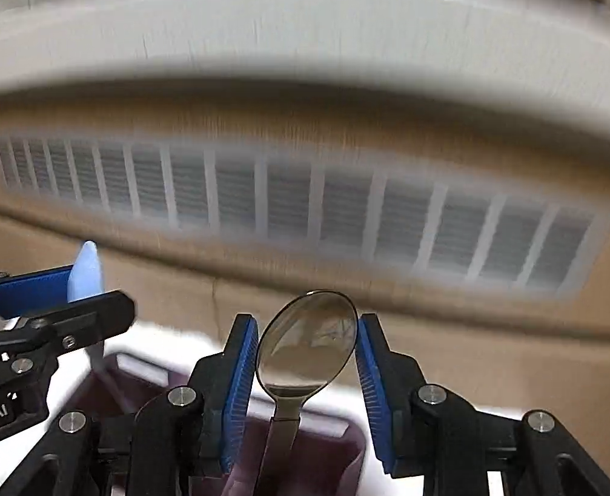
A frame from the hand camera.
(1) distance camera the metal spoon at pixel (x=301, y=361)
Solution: About 11.5 cm.
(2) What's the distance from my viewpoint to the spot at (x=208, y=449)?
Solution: I'd estimate 6.8 cm.
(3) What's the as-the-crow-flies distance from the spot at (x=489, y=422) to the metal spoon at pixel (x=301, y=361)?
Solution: Best guess: 6.2 cm.
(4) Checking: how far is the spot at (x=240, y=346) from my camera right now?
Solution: The depth is 10.3 cm.
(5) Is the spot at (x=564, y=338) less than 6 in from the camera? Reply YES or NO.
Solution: NO
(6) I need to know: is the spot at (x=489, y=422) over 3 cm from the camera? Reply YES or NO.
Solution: YES
